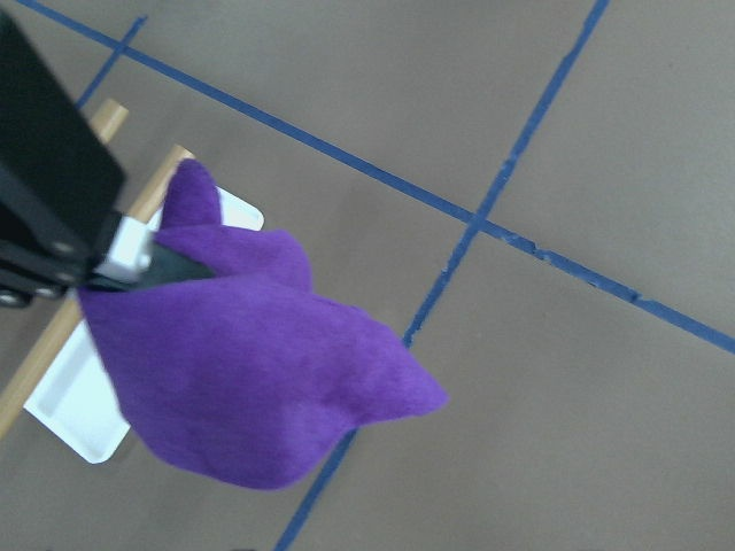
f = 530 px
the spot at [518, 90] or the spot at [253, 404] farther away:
the spot at [518, 90]
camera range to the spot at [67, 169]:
124 mm
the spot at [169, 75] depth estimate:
512 mm
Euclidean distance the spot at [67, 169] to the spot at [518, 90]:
395 mm
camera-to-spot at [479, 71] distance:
453 mm
